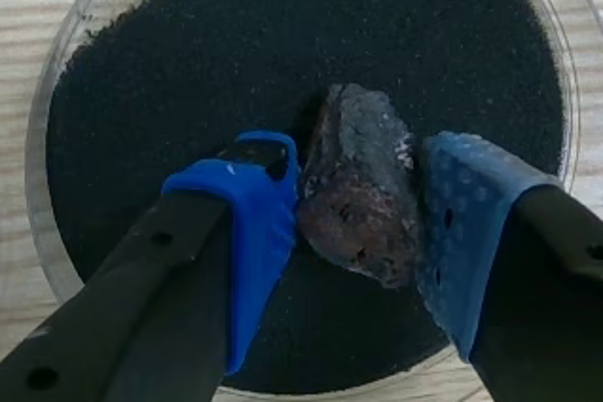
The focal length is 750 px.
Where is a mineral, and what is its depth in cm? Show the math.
Position in the image: (363, 200)
Opposite edges: (302, 185), (412, 185)
Span in the image = 412 - 302 = 110 px
Real span ≈ 2.1 cm
Distance from the camera = focal length * real span / span in the image = 750 * 2.1 / 110 = 14.3 cm
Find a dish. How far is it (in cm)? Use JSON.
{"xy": [57, 71], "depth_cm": 11.6}
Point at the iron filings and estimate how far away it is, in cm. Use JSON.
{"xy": [228, 52], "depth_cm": 11.9}
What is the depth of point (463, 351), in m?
0.134
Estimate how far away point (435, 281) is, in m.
0.141
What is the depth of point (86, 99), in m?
0.117
